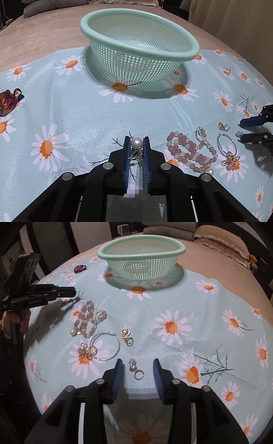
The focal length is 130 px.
Question: Tell me the distance from the viewpoint to the green basket at pixel (139,39). Answer in m.
Answer: Around 0.288 meters.

Question: Tell me the distance from the viewpoint to the pearl earring at pixel (136,142). Answer in m.
Answer: Around 0.129 meters.

Question: Tell me the distance from the viewpoint to pixel (203,157). Answer in m.
Answer: Around 0.149 meters.

Question: Tell me the distance from the viewpoint to the daisy cloth at pixel (84,122). Answer in m.
Answer: Around 0.145 meters.

Question: Tell me the distance from the viewpoint to pixel (229,47). Answer in m.
Answer: Around 0.601 meters.

Question: Tell me the distance from the viewpoint to pixel (121,181). Answer in m.
Answer: Around 0.065 meters.

Question: What distance separates pixel (194,182) from the camera in m?
Answer: Around 0.064 meters.

Question: Roughly how much farther back than pixel (24,145) is pixel (84,87) in m?
Answer: Around 0.065 meters.

